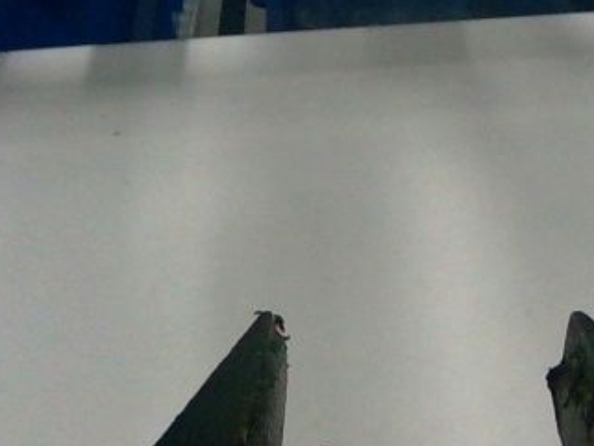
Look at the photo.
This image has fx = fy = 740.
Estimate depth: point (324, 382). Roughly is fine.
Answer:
0.31 m
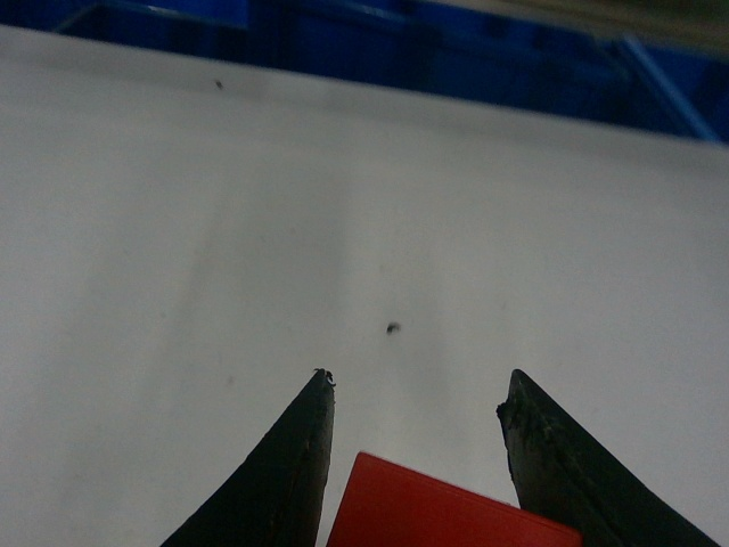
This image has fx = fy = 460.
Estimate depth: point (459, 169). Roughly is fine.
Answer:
0.28 m
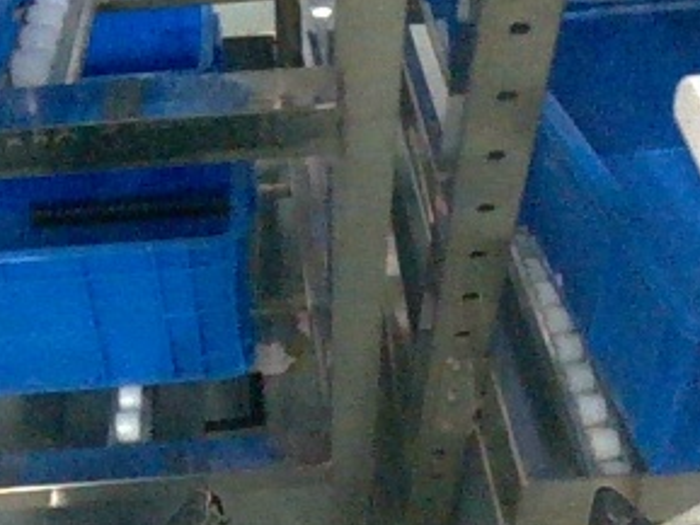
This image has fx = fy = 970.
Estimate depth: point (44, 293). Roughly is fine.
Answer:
0.84 m
